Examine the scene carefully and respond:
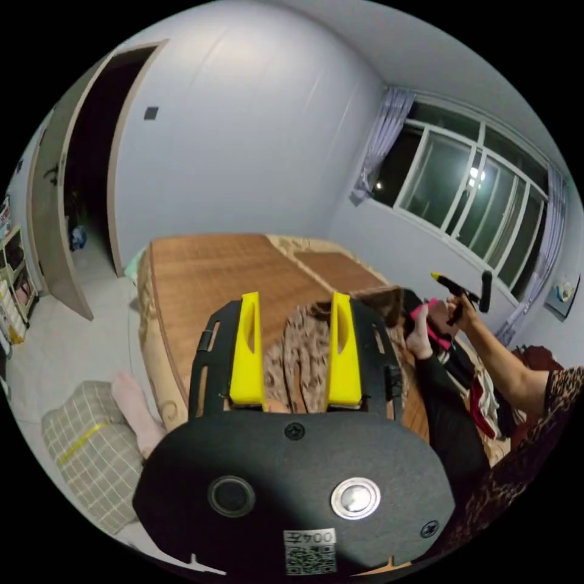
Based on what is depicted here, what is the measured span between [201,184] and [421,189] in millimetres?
2831

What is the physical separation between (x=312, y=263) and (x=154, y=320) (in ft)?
3.499

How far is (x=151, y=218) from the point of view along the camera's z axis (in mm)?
1160

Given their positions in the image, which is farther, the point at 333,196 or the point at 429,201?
the point at 333,196

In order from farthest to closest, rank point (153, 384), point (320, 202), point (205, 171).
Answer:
point (320, 202)
point (205, 171)
point (153, 384)

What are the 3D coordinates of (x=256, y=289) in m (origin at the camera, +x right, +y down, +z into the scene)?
(-0.186, -0.034, 0.802)

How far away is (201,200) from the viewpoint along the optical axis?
4.527ft

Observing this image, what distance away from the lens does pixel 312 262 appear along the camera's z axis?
51.08 inches

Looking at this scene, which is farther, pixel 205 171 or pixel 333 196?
pixel 333 196

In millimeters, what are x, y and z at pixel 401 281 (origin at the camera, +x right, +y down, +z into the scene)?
(1528, -225, 2179)

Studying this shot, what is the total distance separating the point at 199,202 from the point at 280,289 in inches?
52.95

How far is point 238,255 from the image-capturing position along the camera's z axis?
1.001 metres

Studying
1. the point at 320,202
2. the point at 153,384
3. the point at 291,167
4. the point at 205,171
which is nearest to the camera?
the point at 153,384

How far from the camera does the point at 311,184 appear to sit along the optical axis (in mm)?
2021

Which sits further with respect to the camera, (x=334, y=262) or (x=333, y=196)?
(x=333, y=196)

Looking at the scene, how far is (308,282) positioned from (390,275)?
6.091 feet

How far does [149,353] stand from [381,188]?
10.345ft

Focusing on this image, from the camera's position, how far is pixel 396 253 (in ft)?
7.193

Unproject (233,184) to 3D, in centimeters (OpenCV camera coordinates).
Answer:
(-63.6, -115.4, 146.2)

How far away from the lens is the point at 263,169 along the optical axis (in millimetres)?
1536

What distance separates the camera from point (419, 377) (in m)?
0.665

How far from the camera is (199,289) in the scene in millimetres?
671

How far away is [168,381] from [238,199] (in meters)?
1.803
